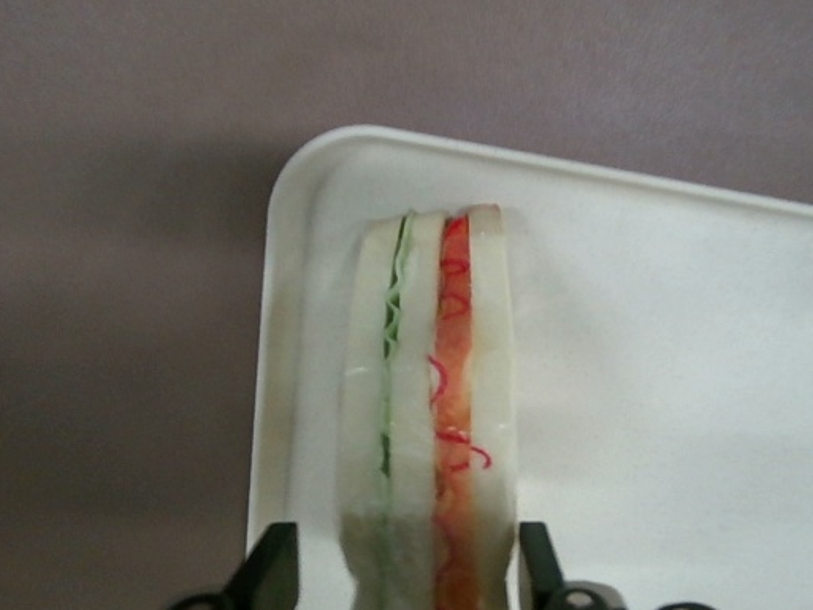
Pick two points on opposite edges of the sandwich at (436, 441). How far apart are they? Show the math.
True span ≈ 4.6 cm
Endpoints: (339, 441), (515, 441)
Span in pixels = 515 − 339 = 176 px
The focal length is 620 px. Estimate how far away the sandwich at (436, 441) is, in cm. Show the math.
Distance from the camera = focal length × true span / span in pixels = 620 × 4.6 / 176 = 16.2 cm
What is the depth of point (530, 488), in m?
0.24
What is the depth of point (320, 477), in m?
0.24
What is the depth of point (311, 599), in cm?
25.6
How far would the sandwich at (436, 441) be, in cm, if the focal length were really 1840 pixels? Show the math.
Distance from the camera = focal length × true span / span in pixels = 1840 × 4.6 / 176 = 48.1 cm
